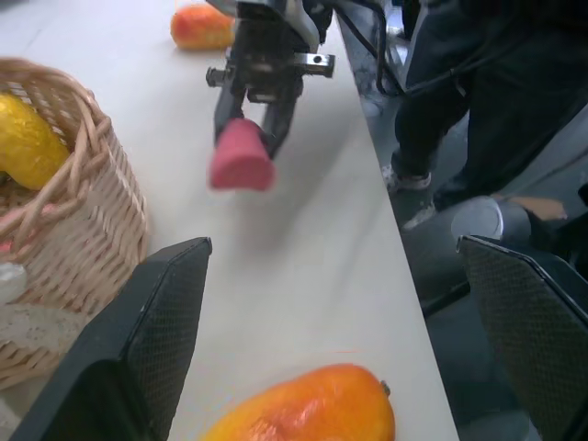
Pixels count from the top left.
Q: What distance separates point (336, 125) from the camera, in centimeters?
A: Roughly 34.9 cm.
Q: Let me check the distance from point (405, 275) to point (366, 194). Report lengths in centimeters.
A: Roughly 7.7 cm.
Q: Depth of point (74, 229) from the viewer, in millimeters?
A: Roughly 169 mm.
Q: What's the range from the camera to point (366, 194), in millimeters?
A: Roughly 298 mm.
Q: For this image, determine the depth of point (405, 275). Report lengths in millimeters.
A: Roughly 253 mm.
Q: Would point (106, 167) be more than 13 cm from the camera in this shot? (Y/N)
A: Y.
